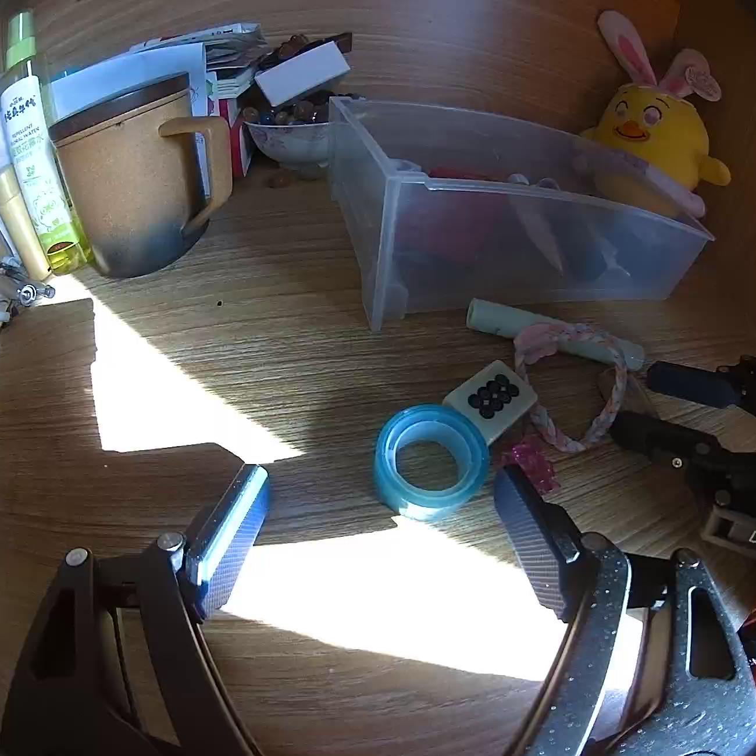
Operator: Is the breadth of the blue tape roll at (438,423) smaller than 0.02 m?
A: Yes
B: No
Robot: B
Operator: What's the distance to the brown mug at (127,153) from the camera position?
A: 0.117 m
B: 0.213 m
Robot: A
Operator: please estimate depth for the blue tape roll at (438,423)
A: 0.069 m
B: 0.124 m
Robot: B
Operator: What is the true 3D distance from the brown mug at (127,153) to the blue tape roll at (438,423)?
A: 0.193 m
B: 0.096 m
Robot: A
